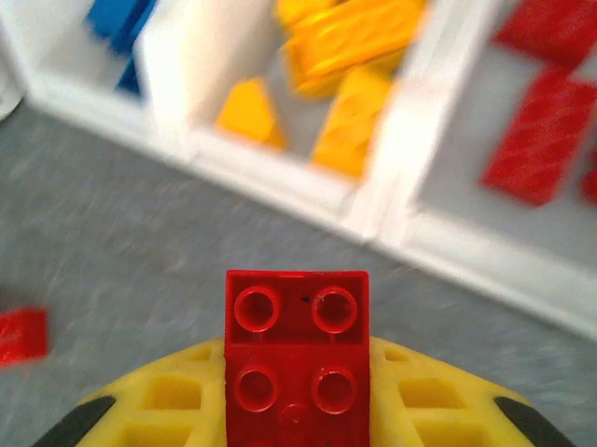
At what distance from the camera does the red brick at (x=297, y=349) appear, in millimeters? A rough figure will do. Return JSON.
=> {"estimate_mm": 74}
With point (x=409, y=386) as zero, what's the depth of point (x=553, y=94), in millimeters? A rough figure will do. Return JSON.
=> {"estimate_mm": 109}
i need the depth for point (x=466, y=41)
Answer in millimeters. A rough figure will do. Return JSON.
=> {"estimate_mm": 133}
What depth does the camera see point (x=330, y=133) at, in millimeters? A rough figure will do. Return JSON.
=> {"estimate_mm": 188}
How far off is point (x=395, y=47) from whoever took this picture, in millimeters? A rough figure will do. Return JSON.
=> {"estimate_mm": 191}
